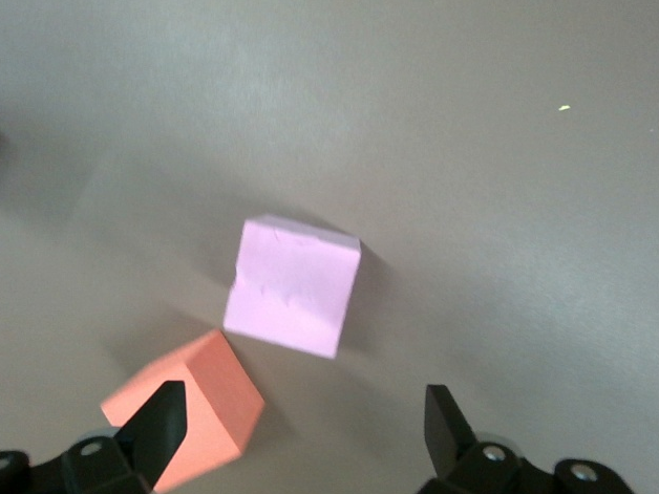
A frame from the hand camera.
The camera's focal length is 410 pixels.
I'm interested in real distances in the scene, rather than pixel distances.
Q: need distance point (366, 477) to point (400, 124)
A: 0.247 metres
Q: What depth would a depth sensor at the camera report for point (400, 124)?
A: 0.255 metres
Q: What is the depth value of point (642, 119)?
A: 0.244 metres
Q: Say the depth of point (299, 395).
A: 0.285 metres
